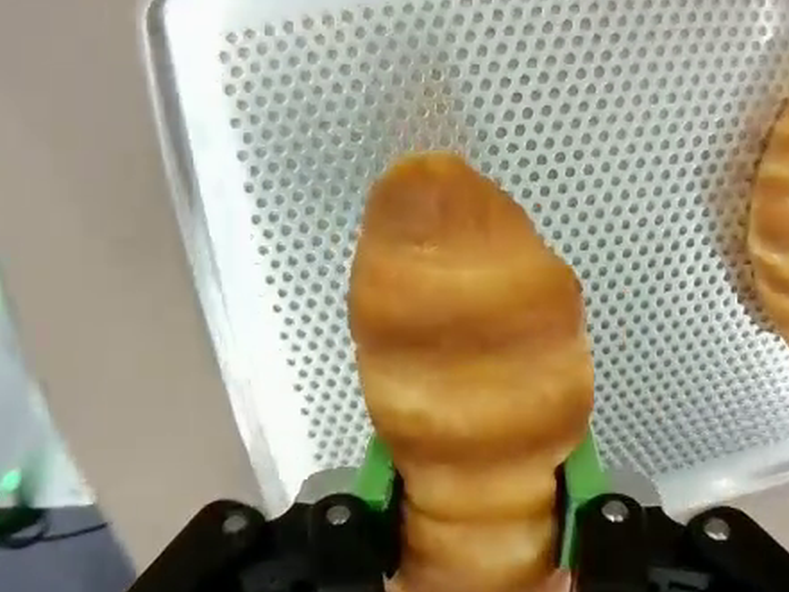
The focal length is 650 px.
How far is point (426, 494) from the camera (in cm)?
10.6
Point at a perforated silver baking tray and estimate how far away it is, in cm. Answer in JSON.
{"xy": [609, 67], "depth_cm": 26.6}
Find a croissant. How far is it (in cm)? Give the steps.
Position in the image: (466, 308)
Endpoints: (372, 418), (590, 387)
Size in pixels = sqrt((590 - 372)^2 + (418 - 387)^2) = 220 px
Real size ≈ 3.9 cm
Distance from the camera = focal length * real size / size in pixels = 650 * 3.9 / 220 = 11.5 cm
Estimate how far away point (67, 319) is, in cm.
27.2
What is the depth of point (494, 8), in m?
0.251
